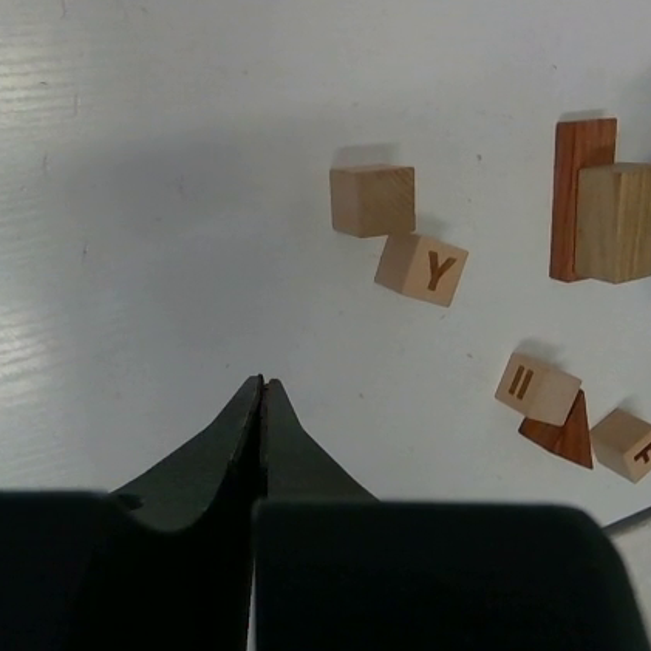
If the marked cube at column 630, row 446 were turned to face the plain tan cube at column 371, row 197, would it be facing to the right or left in the photo?
left
If the photo were rotated 180 degrees, would the plain tan cube at column 371, row 197 be to the left or right of the marked cube at column 630, row 446?
right
To crop the marked cube at column 630, row 446 out of the photo while keeping the plain tan cube at column 371, row 197, which edge should you trim from: top or bottom?
bottom
